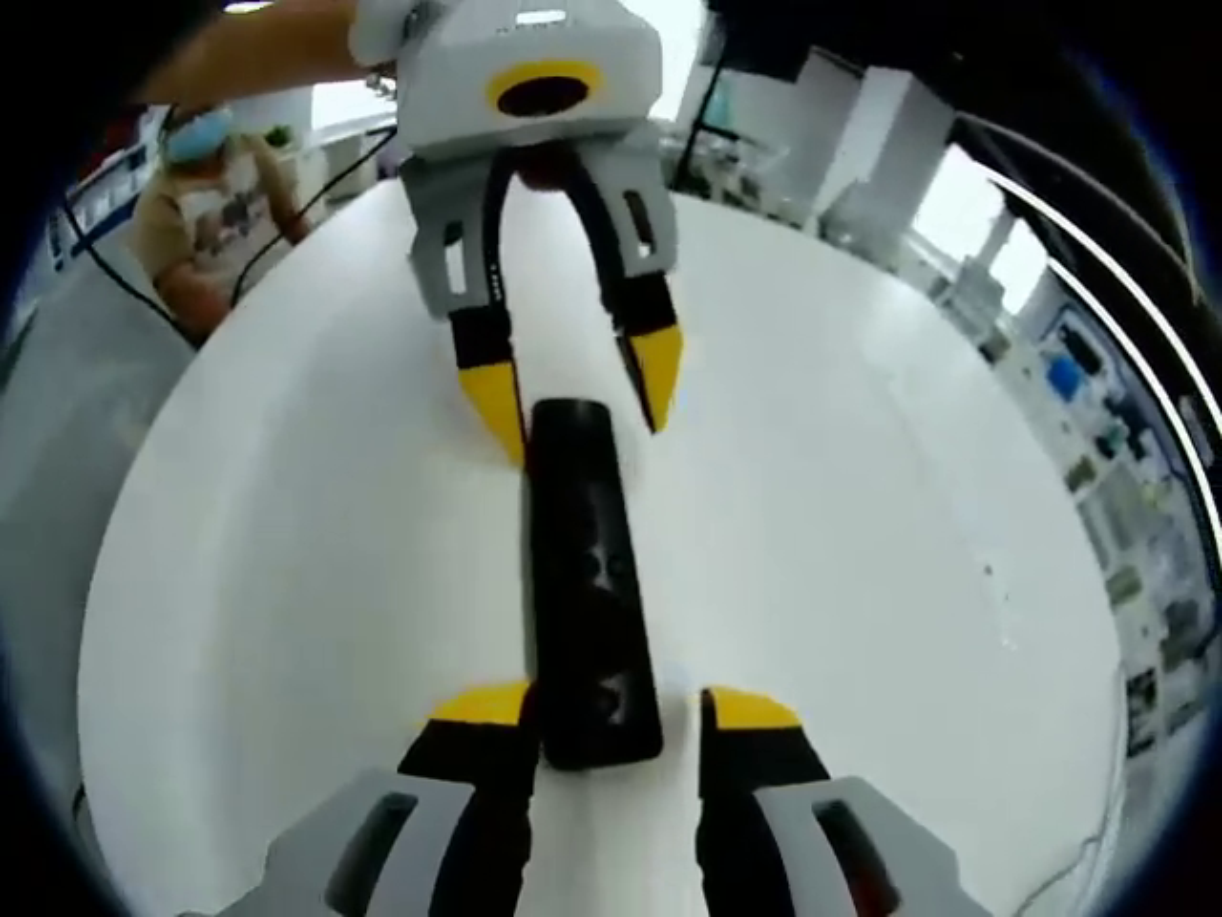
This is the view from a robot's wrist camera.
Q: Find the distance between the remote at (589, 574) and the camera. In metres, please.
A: 0.14
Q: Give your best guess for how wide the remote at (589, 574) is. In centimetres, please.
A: 4
